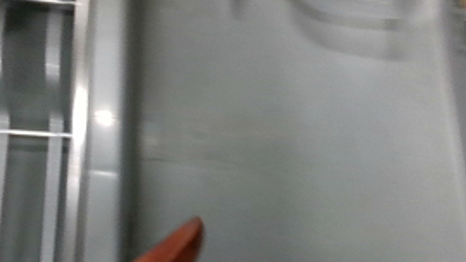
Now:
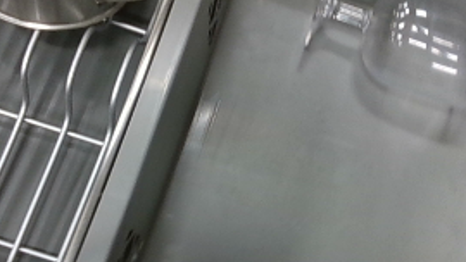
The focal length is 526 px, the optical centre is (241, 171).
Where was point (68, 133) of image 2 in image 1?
[11, 132]
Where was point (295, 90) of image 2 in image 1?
[238, 38]
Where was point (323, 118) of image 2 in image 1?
[274, 59]
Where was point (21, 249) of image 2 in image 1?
out of view
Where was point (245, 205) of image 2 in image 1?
[224, 167]
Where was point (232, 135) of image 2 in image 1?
[187, 98]
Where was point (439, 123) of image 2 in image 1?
[383, 39]
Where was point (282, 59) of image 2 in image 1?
[214, 9]
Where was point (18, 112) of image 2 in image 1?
out of view
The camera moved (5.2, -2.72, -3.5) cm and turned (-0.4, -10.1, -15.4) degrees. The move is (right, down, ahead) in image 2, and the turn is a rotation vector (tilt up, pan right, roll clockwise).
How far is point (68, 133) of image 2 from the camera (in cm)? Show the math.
Match in image 1: (11, 132)
Lens distortion: small
With the camera's turn undone = (11, 132) rotated by (0.4, 10.1, 15.4) degrees = (131, 86)
Disparity in x = 131 − 68 = 63 px
Pixels from centre = 131 − 241 = -110 px
Depth = (focal length × move right − pixels from centre × move ahead) ÷ disparity = (526 × 5.2 − (-110) × (-3.5)) ÷ 63 = (2735.2 − 385) ÷ 63 = 2350.2 ÷ 63 = 37.3 cm
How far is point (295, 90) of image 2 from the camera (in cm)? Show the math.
Match in image 1: (238, 38)
Lens distortion: small
With the camera's turn undone = (238, 38) rotated by (0.4, 10.1, 15.4) degrees = (368, 48)
Disparity in x = 368 − 295 = 73 px
Pixels from centre = 368 − 241 = 127 px
Depth = (focal length × move right − pixels from centre × move ahead) ÷ disparity = (526 × 5.2 − 127 × (-3.5)) ÷ 73 = (2735.2 − (-444.5)) ÷ 73 = 3179.7 ÷ 73 = 43.6 cm
